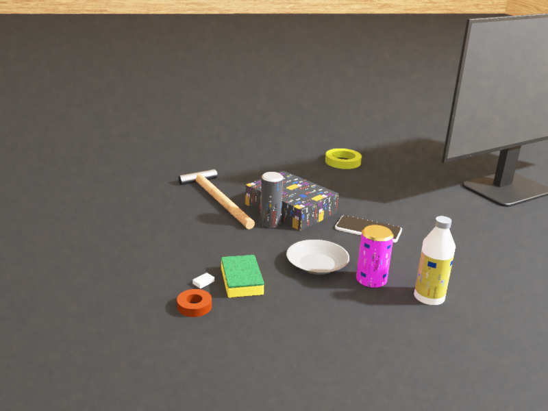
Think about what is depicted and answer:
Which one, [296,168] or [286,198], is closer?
[286,198]

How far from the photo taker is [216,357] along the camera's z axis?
1.058 m

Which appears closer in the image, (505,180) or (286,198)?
(286,198)

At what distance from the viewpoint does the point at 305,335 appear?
3.682 ft

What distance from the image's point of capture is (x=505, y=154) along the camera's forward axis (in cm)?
171.4

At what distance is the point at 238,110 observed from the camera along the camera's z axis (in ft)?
7.697

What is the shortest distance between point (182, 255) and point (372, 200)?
582 mm

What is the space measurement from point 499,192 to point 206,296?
97.0 cm

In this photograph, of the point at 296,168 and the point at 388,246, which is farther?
the point at 296,168

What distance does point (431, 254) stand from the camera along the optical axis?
1.182 metres

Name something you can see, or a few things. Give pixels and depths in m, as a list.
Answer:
- can (271, 199): 1.455 m
- box (298, 201): 1.505 m
- sponge (242, 276): 1.241 m
- block (203, 280): 1.253 m

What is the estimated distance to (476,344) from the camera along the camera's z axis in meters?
1.121

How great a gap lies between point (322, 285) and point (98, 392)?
0.510 metres

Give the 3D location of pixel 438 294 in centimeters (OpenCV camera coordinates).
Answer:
(33.6, 18.1, 121.7)

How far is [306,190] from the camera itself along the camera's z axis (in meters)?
1.562

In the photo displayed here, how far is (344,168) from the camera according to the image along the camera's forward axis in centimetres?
185.7

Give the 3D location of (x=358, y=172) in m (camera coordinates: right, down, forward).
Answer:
(0.261, -0.102, 1.839)

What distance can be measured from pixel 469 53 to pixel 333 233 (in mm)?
545
